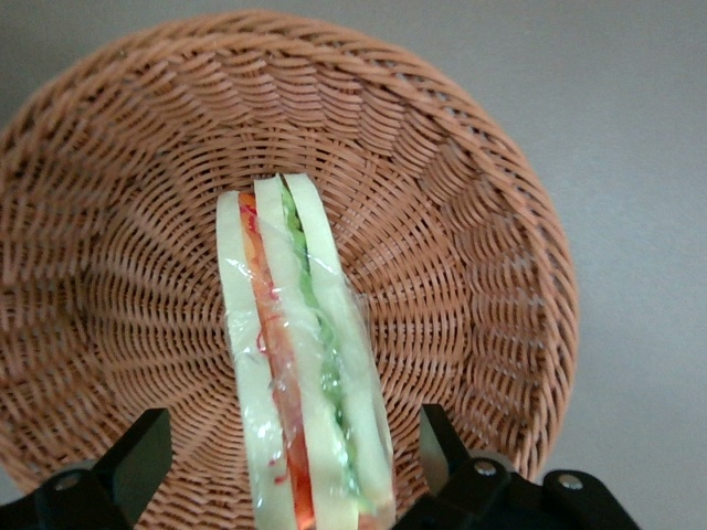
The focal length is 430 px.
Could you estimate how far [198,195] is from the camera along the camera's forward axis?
224 mm

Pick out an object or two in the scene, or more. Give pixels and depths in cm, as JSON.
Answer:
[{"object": "sandwich", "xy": [304, 364], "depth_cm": 15.5}]

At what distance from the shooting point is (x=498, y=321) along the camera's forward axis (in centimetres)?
21.8

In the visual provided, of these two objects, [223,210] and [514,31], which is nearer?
[223,210]

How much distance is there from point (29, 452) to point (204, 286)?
0.120 metres

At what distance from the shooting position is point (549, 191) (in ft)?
0.773

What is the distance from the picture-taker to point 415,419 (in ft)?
0.812

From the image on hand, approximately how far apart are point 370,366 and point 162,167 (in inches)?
5.85

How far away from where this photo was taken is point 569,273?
186 millimetres

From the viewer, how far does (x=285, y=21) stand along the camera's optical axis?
0.169 m

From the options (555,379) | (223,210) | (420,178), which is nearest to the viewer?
(223,210)

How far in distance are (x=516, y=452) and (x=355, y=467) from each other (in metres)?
0.093

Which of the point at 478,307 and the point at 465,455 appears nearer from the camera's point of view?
the point at 465,455

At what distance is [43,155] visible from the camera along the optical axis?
0.187 meters

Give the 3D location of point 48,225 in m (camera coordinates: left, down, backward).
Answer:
(0.151, -0.022, -0.208)

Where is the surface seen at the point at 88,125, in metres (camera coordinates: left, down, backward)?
(0.119, -0.065, -0.189)

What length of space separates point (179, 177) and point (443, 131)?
13.5 centimetres

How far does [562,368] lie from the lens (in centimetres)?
19.5
